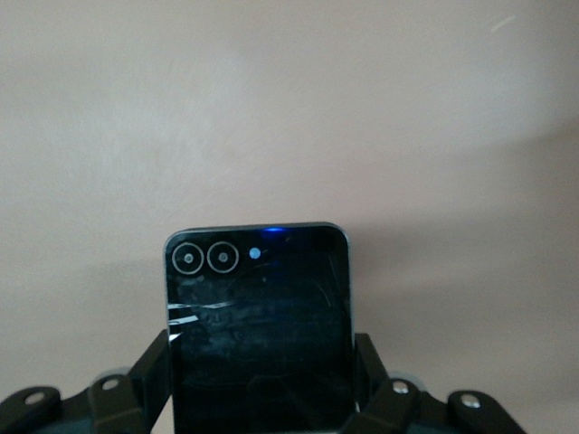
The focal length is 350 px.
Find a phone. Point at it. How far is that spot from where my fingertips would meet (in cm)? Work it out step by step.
Where the fingertips would meet: pixel (268, 345), depth ≈ 16.4 cm
Phone: pixel (260, 311), depth ≈ 14.5 cm
Ahead = object depth - fingertip depth = 14.5 - 16.4 = -1.9 cm
Right of the fingertips ≈ -0.2 cm
Down from the fingertips ≈ -2.1 cm
Distance = √(ahead² + right² + down²) = √((-1.9)² + (-0.2)² + (-2.1)²) = 2.8 cm
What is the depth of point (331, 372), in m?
0.14
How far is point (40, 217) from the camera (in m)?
0.25
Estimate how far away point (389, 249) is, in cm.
26.4
